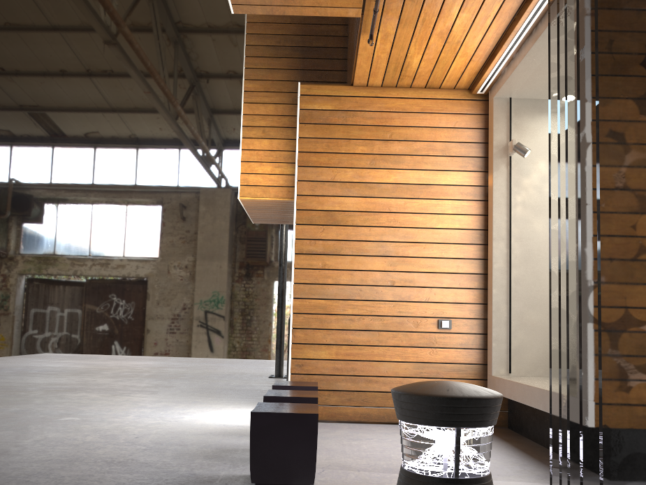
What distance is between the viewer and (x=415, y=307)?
5.51 metres

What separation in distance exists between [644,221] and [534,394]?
136 inches

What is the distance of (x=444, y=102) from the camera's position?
5.78m

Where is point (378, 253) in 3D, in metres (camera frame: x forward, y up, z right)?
(5.58, -0.10, 0.50)

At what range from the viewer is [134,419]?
205 inches

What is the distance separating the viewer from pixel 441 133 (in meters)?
5.74

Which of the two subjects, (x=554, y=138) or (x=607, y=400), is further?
(x=554, y=138)

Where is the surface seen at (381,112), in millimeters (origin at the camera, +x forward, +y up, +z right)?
(5763, 1195, 539)

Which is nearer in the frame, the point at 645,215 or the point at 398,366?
the point at 645,215

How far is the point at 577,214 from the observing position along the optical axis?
3.96 ft

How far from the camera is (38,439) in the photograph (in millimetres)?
4180

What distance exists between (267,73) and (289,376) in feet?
11.4

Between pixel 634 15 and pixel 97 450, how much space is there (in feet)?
12.6

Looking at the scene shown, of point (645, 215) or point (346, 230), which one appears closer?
point (645, 215)

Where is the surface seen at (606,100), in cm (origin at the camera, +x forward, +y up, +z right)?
(110, 25, 49)

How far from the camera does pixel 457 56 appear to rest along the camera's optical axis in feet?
16.9

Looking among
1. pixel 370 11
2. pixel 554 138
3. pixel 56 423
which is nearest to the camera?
pixel 554 138

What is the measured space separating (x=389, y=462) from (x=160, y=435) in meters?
1.77

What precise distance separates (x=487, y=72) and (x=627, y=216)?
4505 millimetres

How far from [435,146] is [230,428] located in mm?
3072

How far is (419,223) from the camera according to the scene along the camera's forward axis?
5621mm

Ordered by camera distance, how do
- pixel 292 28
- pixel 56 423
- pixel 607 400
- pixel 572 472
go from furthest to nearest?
pixel 292 28
pixel 56 423
pixel 572 472
pixel 607 400

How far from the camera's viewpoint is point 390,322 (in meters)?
5.49
